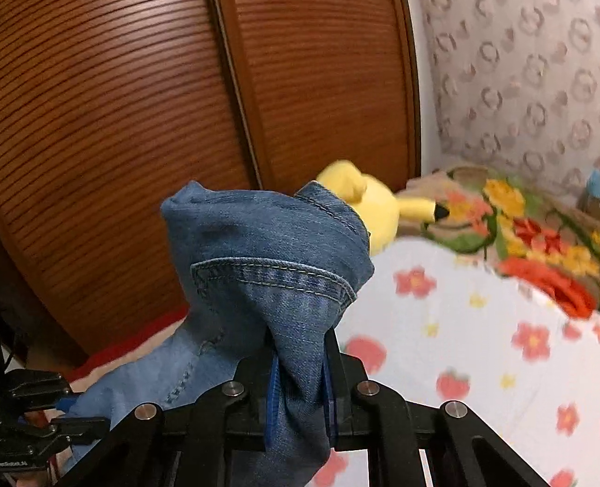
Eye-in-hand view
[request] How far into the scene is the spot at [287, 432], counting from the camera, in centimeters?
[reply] 9 centimeters
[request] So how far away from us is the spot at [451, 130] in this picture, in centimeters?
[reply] 165 centimeters
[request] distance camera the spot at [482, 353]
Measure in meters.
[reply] 0.27 meters
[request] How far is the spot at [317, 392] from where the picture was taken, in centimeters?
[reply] 9 centimeters
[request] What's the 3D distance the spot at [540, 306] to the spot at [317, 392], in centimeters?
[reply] 38 centimeters
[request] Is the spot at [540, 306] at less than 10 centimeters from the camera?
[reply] no
